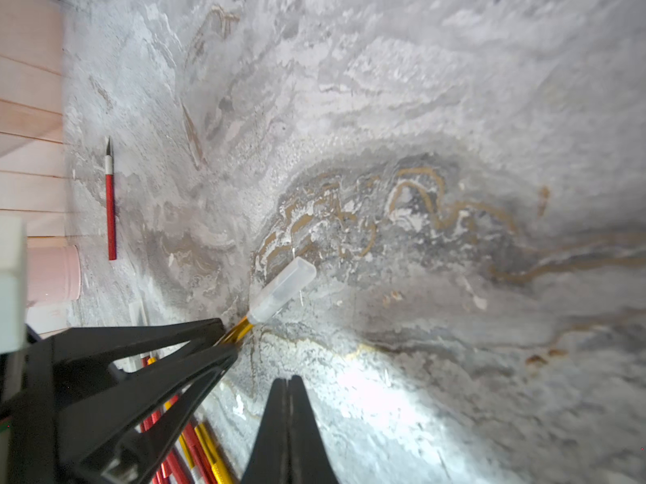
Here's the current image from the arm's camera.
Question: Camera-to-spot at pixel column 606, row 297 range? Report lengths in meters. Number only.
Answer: 0.076

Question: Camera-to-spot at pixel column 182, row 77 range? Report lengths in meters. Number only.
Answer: 0.190

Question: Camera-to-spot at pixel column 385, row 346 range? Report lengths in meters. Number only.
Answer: 0.109

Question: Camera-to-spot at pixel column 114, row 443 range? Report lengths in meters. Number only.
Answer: 0.091

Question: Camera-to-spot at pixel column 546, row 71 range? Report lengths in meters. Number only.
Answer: 0.080

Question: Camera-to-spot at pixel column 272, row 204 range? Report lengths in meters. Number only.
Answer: 0.141

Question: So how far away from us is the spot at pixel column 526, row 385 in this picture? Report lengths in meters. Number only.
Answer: 0.086

